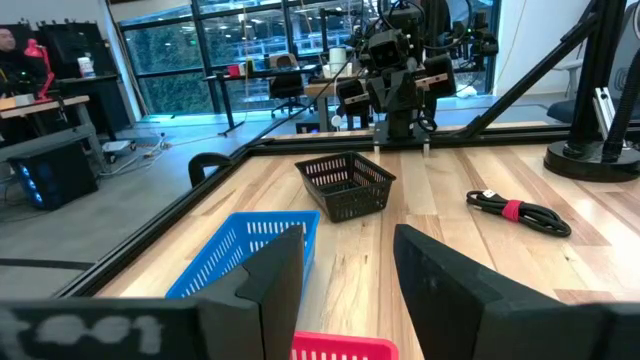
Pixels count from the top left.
[INFO] end effector lateral offset to the blue basket near (250, 229): 3.9 inches left.
[INFO] tip-to-red basket near (332, 346) offset: 0.2 inches left, 4.2 inches down and 2.2 inches forward.
[INFO] forward distance from the fingertips along the gripper's axis to the blue basket near (250, 229): 10.3 inches.
